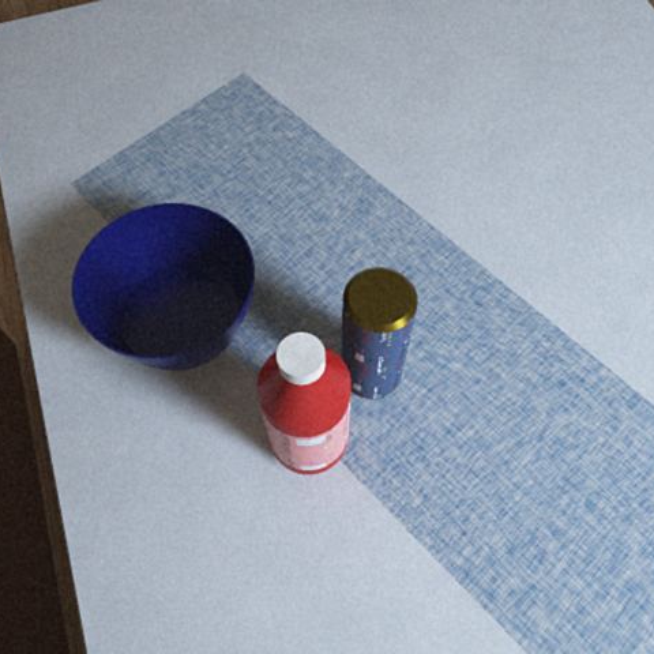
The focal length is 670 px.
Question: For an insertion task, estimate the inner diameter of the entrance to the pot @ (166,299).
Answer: about 14.5 centimetres

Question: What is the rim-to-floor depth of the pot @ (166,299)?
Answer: about 6.7 centimetres

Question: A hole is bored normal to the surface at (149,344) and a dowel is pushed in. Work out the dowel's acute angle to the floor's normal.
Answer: about 0 deg

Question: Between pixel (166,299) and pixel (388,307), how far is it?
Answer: about 24.6 centimetres

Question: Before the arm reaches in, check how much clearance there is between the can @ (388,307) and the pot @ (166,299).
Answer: about 8.0 centimetres

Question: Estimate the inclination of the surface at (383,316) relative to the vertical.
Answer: about 89 deg

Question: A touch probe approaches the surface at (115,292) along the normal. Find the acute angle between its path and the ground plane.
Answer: about 19 deg

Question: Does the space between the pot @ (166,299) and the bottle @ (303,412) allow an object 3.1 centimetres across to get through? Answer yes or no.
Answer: yes

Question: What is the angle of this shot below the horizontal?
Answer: about 63 deg

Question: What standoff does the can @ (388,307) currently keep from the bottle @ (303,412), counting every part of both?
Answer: about 2.0 centimetres

